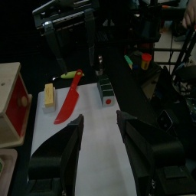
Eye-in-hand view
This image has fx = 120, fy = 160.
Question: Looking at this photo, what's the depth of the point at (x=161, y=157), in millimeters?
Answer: around 71 millimeters

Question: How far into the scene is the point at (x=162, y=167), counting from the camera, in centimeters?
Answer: around 7.2 centimeters

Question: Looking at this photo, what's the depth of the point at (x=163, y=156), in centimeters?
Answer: around 7.1 centimeters

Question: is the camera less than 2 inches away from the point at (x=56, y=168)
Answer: no

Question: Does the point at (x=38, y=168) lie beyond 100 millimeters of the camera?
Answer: no

